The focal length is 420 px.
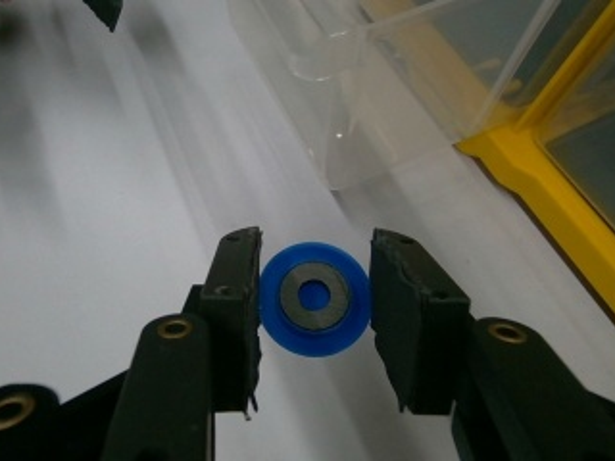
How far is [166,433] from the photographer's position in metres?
0.047

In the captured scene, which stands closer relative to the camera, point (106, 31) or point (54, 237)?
point (54, 237)

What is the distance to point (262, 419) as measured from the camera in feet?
0.513

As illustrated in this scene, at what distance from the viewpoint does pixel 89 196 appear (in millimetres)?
193

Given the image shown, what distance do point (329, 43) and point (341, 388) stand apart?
123 millimetres

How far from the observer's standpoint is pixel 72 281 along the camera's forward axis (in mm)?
175

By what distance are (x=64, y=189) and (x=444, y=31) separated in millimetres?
177

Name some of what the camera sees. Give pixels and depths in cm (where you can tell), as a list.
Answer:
- small blue wheel [314,314]: 8.4 cm
- white tabletop [62,252]: 18.0 cm
- clear drawer [406,79]

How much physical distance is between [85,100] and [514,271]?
22.9cm

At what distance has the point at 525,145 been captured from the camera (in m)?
0.187

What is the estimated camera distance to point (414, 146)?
169mm

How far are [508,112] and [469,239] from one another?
5.5cm

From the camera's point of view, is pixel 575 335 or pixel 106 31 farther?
pixel 106 31

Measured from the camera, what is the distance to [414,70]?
126mm

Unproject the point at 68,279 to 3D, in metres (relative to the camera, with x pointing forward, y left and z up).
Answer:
(0.175, 0.105, -0.022)

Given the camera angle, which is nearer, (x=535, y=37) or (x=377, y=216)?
(x=535, y=37)

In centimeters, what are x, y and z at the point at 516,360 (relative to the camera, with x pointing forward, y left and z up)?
(6.2, -3.0, -1.9)

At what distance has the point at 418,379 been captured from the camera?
7.3 centimetres
